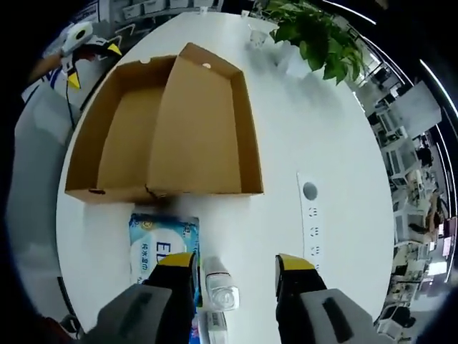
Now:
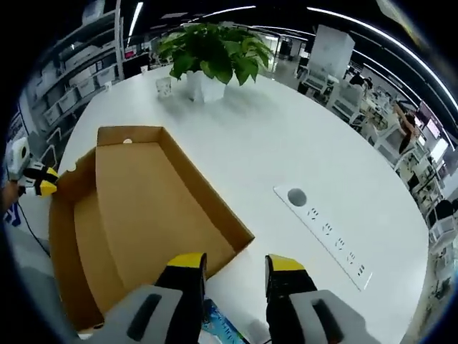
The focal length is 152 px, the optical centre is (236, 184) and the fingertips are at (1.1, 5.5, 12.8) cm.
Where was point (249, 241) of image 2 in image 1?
[256, 192]
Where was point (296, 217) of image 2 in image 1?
[300, 205]
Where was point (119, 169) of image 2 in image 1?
[192, 82]
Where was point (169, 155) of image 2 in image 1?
[234, 96]
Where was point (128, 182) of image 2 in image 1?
[194, 95]
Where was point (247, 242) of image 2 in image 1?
[255, 192]
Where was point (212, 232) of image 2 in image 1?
[235, 172]
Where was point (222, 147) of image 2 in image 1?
[280, 116]
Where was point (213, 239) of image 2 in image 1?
[232, 176]
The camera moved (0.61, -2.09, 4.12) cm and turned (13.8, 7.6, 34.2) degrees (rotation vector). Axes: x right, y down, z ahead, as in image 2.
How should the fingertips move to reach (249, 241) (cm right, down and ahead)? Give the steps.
In image 1: (256, 192)
Lens distortion: too large to triangulate
Depth: about 18.7 cm
Right of the camera: about 1.6 cm
Down from the camera: about 7.3 cm
Offset = (right, down, depth) - fingertips = (1.6, 7.3, 18.7) - (1.1, 5.5, 12.8) = (0.5, 1.8, 5.9) cm
Between the fingers? no
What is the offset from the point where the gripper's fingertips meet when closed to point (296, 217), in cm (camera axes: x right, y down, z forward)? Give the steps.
In image 1: (300, 205)
Lens distortion: too large to triangulate
Depth: about 25.2 cm
Right of the camera: about 10.8 cm
Down from the camera: about 5.9 cm
Offset = (right, down, depth) - fingertips = (10.8, 5.9, 25.2) - (1.1, 5.5, 12.8) = (9.7, 0.4, 12.4) cm
Between the fingers? no
